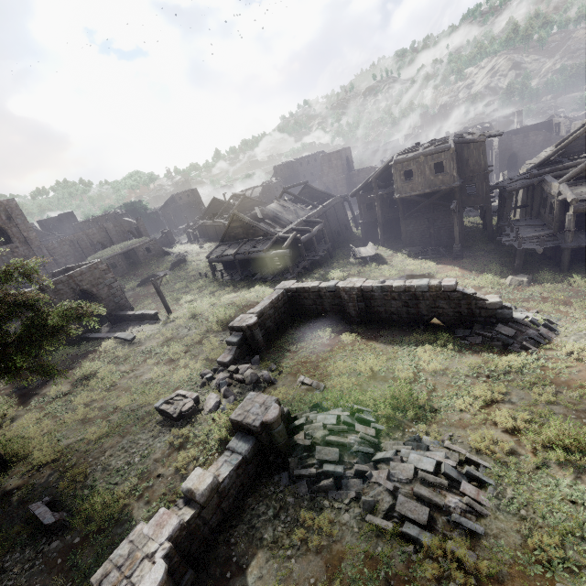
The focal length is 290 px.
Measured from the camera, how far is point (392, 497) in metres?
7.59

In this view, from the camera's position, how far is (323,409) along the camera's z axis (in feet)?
37.1

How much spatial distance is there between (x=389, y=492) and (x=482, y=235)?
29.3 metres

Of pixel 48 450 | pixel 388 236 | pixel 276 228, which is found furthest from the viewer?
pixel 388 236

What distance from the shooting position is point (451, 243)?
28.1m

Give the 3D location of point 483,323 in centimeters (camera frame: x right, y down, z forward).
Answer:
(938, 151, 1440)

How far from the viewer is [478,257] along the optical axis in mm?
23938

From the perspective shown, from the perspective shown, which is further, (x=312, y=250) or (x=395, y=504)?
(x=312, y=250)

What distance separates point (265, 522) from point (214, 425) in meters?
4.56

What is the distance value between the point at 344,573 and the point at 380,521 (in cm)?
138

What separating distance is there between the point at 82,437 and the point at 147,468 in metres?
4.41

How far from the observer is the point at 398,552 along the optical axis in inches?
259

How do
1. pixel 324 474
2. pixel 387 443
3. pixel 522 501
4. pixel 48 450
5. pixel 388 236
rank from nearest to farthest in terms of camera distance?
pixel 522 501, pixel 324 474, pixel 387 443, pixel 48 450, pixel 388 236

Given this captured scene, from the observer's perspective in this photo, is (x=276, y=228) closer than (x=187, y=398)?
No

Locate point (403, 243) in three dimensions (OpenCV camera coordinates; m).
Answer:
(11.29, -5.10, 29.97)

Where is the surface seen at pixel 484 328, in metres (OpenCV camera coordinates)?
(9.28, 1.71, 14.18)

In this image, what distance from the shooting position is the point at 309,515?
795 centimetres

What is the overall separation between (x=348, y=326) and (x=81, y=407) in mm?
14832

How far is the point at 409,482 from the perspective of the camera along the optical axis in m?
7.83

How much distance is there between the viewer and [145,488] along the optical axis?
32.5 feet

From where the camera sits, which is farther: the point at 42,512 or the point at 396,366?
the point at 396,366

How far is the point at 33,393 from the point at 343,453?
1780cm

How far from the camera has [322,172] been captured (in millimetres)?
58156
